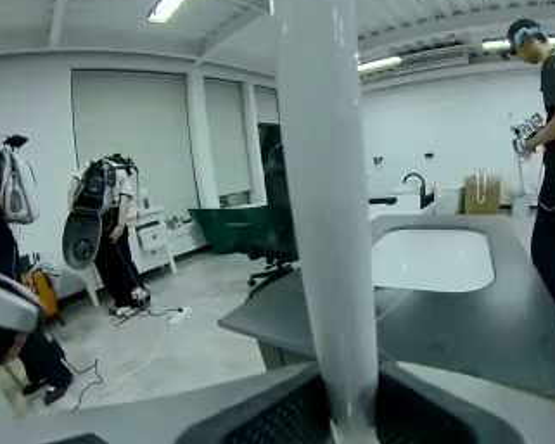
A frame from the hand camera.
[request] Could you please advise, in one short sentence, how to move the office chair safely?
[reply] Roll it slowly on its casters, keeping clear of the cables on the floor.
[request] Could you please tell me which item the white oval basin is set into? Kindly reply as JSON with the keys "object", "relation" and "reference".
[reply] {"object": "white oval basin", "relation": "in", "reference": "dark grey countertop"}
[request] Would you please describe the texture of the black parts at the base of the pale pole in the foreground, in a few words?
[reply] Mesh-like, with small perforations
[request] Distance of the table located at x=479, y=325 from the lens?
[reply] About 0.25 meters.
